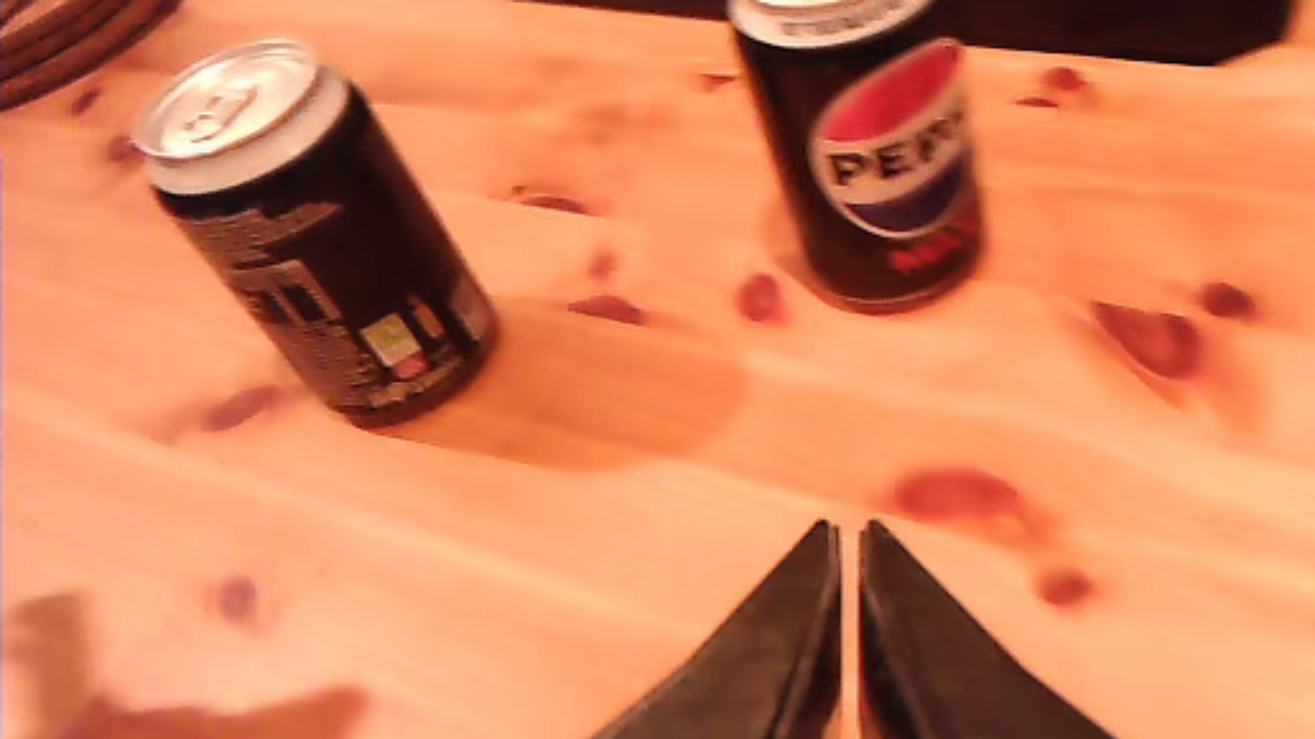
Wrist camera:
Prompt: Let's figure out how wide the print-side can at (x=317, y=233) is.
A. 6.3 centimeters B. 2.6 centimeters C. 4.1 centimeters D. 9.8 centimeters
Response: A.

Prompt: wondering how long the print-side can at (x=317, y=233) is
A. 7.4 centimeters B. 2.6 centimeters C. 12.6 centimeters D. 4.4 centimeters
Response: C.

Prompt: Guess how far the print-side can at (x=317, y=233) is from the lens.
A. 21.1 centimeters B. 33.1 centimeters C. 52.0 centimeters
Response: B.

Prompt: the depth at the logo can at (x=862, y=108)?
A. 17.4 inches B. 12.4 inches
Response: B.

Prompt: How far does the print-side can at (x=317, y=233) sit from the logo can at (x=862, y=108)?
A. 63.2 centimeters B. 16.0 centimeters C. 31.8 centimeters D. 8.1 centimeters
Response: B.

